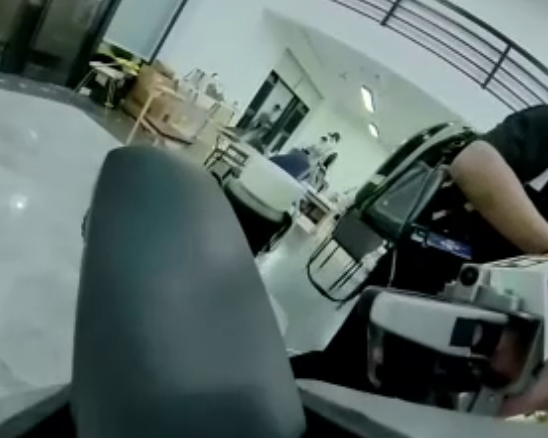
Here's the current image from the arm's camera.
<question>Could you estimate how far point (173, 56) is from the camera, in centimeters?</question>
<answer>321.0cm</answer>
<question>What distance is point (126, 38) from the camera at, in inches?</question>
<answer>110.7in</answer>
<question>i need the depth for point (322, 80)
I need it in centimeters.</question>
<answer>477.4cm</answer>
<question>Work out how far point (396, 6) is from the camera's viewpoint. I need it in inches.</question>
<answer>137.8in</answer>
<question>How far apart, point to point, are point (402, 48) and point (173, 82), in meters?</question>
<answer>2.774m</answer>
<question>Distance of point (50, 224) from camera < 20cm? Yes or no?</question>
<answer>no</answer>
